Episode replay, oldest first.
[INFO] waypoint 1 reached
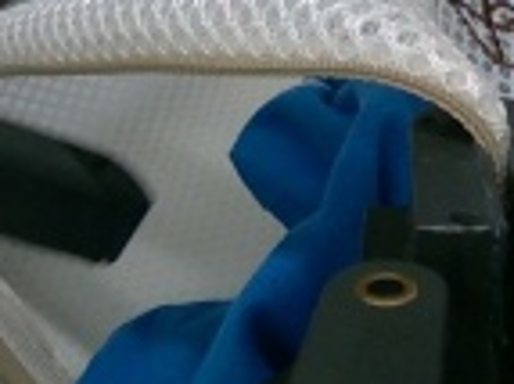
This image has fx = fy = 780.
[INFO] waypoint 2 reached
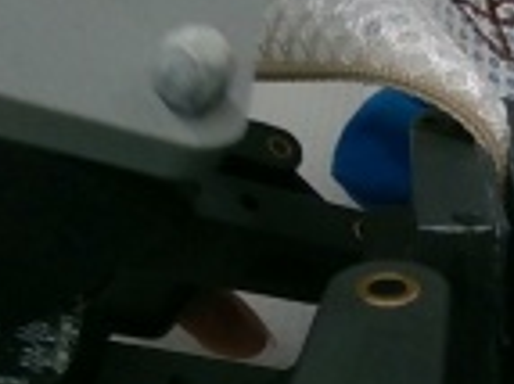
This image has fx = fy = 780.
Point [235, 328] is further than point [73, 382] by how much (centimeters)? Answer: around 7.3 centimetres
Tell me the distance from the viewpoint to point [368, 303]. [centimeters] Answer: around 8.4 centimetres
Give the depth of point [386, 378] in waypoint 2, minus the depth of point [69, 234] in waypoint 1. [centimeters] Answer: -7.6 centimetres
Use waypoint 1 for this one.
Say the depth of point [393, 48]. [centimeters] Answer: around 10.1 centimetres
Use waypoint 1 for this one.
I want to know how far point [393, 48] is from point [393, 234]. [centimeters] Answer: around 2.8 centimetres
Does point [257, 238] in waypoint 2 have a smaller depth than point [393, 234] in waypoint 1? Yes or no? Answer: no
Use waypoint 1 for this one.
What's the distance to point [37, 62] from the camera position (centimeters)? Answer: around 13.9 centimetres
